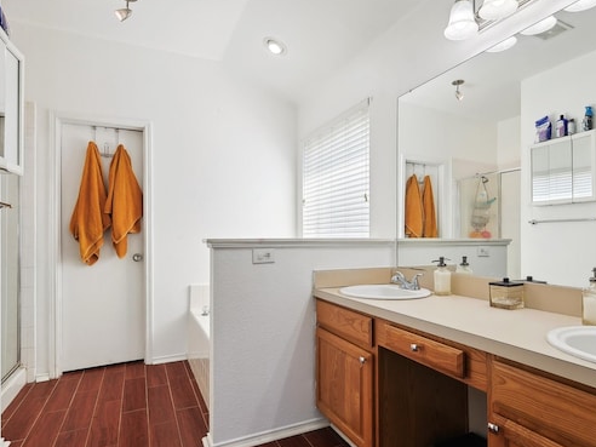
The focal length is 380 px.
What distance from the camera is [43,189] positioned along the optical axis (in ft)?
10.0

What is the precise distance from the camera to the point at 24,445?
2.06 m

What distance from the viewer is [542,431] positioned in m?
0.92

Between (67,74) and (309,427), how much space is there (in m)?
3.18

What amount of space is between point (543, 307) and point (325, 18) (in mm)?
2184

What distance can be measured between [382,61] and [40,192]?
9.03 feet

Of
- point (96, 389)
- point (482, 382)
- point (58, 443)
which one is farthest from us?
point (96, 389)

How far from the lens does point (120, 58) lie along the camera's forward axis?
3283mm

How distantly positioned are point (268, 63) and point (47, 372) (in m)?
3.07

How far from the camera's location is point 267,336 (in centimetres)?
206

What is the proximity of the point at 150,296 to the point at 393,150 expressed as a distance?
2331 millimetres

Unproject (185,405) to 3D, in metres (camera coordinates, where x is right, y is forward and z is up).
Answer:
(-0.73, 2.50, -1.20)

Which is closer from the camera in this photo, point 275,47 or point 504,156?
point 504,156

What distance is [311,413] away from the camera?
2.15 metres

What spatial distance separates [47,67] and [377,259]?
9.64ft

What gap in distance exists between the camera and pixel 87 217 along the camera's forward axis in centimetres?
317

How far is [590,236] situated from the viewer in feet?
4.36

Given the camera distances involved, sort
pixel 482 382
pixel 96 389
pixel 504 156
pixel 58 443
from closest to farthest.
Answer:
pixel 482 382, pixel 504 156, pixel 58 443, pixel 96 389

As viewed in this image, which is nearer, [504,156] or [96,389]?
[504,156]

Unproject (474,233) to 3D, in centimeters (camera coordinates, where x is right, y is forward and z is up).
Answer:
(91, 188, -5)

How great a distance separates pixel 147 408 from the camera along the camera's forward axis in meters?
2.46

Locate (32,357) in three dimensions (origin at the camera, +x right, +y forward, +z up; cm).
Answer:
(-201, 297, -103)
